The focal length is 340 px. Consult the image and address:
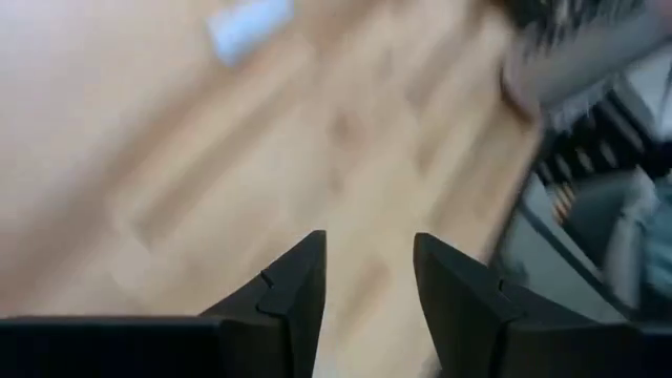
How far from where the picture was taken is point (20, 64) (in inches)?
11.09

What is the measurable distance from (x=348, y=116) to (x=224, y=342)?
1.267 ft

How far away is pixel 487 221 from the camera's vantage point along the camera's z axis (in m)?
0.466

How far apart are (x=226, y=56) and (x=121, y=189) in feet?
0.559

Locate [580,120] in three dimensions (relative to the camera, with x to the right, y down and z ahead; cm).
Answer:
(45.5, -13.6, 63.4)

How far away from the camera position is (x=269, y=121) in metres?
0.364

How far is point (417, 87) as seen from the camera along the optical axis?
0.460m

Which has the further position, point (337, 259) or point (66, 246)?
point (337, 259)

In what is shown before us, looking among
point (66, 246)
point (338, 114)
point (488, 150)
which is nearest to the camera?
point (66, 246)

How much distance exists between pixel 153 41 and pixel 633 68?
21.77 inches

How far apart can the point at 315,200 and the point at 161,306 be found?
0.174 metres

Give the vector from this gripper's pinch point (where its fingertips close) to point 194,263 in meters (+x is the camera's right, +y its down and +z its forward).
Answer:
(-0.140, 0.045, 0.198)

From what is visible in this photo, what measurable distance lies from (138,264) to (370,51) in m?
0.356

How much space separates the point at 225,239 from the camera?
0.322 m

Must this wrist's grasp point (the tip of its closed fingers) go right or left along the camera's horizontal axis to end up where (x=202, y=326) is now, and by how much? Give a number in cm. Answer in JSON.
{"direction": "left", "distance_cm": 2.5}

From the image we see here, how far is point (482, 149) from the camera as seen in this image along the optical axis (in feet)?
1.606

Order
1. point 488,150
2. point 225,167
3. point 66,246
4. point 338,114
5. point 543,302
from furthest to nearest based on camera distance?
1. point 488,150
2. point 338,114
3. point 225,167
4. point 66,246
5. point 543,302

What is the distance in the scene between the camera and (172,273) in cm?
29.8

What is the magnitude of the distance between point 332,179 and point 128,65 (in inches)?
8.91

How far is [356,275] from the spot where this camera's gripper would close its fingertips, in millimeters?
271

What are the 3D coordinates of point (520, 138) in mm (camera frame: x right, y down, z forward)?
(284, -85, 528)

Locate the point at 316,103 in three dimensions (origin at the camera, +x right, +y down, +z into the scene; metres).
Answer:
(-0.025, -0.102, 0.392)

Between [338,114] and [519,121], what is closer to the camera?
[338,114]

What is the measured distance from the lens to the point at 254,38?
1.232 ft

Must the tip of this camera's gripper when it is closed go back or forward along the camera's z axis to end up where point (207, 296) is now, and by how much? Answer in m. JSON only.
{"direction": "forward", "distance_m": 0.197}

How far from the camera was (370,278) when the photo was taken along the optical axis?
1.237 feet

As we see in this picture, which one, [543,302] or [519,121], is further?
[519,121]
